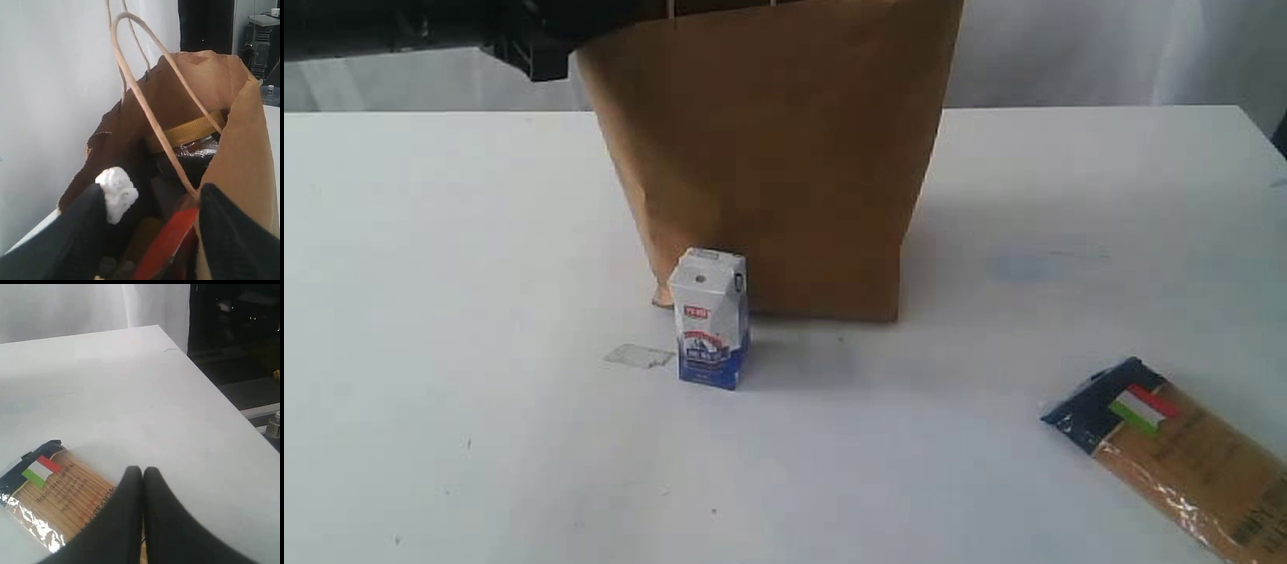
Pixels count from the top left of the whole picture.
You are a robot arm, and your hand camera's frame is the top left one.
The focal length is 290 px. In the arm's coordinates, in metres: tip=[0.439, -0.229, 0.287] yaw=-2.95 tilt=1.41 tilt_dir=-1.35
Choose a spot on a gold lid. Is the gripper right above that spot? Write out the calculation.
Gold lid: pixel (193, 130)
Where the gripper would land: (162, 258)
Gap right in the picture: about 0.034 m
Gap up in the picture: about 0.165 m
Picture right, in the arm's axes = (cos(yaw), sin(yaw)) = (cos(-2.95), sin(-2.95)) = (-0.982, -0.190)
Picture up, in the arm's axes = (-sin(yaw), cos(yaw)) = (0.190, -0.982)
Move = gap right * picture right + gap up * picture up = 0.034 * (-0.982, -0.190) + 0.165 * (0.190, -0.982) = (-0.002, -0.168) m
Target = tip + move = (0.439, -0.229) + (-0.002, -0.168) = (0.437, -0.397) m
Length of the move = sqrt((-0.002)^2 + (-0.168)^2) = 0.168 m
Lined up (within 0.02 m)? 0.168 >= 0.02, so no
